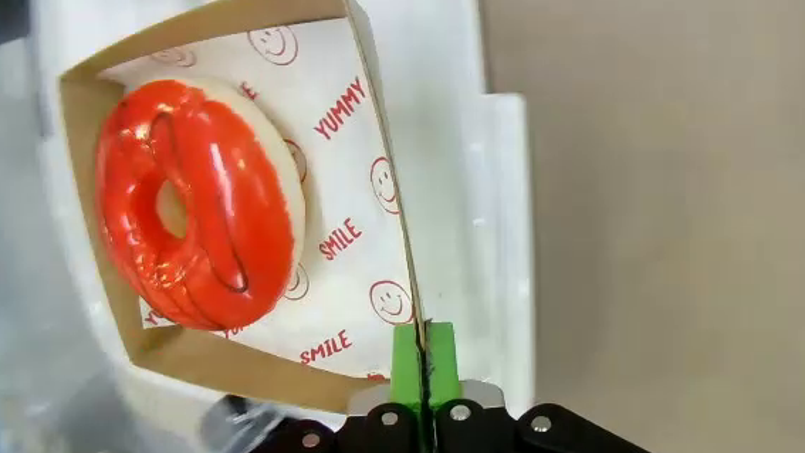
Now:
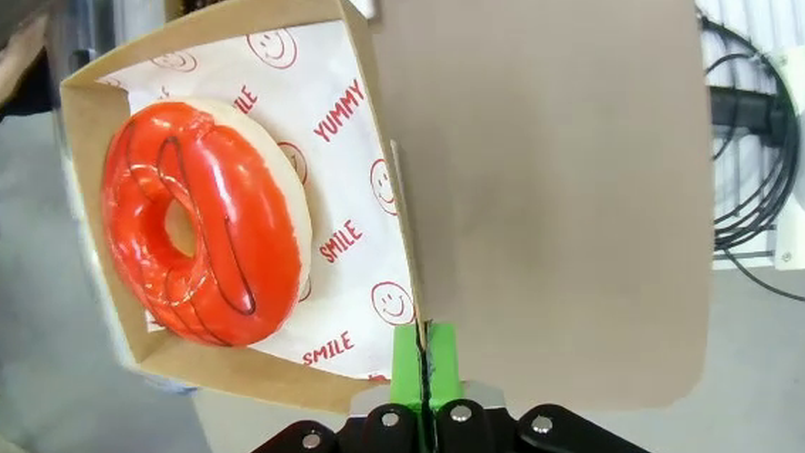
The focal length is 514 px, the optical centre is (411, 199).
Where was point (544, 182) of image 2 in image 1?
[776, 197]
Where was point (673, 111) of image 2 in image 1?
out of view
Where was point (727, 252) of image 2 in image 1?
out of view
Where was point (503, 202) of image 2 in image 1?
[705, 228]
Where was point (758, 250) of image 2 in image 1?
out of view
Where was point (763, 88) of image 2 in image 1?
out of view
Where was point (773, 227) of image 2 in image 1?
out of view
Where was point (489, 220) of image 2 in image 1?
[674, 259]
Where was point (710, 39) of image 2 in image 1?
out of view
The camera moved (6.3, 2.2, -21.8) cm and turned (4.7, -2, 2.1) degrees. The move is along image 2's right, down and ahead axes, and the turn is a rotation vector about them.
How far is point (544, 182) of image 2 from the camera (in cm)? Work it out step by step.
Match in image 1: (776, 197)
Lens distortion: too large to triangulate
Estimated depth: about 40.0 cm
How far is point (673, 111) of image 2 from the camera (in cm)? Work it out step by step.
Match in image 1: out of view, so can't triangulate
Estimated depth: about 35.5 cm
